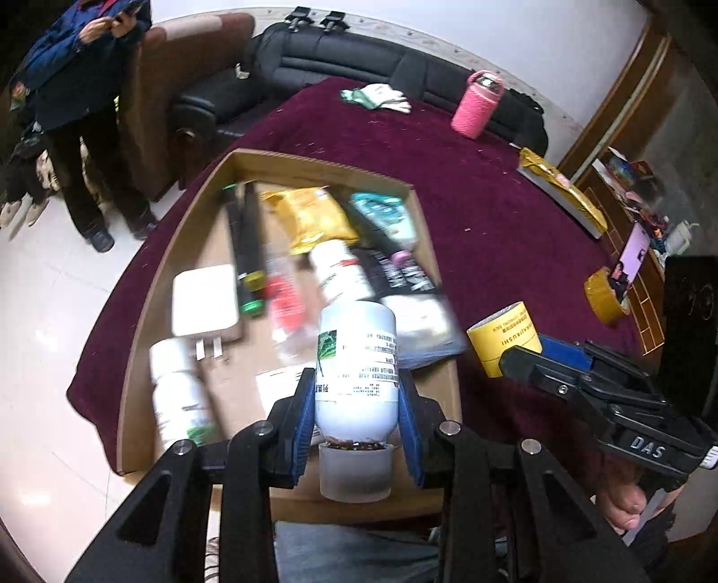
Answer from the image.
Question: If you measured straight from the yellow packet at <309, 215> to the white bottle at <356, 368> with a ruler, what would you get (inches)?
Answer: 6.4

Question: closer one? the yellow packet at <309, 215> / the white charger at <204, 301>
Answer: white charger

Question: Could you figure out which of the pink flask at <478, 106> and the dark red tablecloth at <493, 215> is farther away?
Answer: pink flask

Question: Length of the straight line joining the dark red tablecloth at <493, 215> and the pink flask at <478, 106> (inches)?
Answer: 13.5

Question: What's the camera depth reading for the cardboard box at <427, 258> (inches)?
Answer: 9.3

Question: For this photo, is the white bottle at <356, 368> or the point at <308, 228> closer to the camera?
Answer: white bottle at <356, 368>

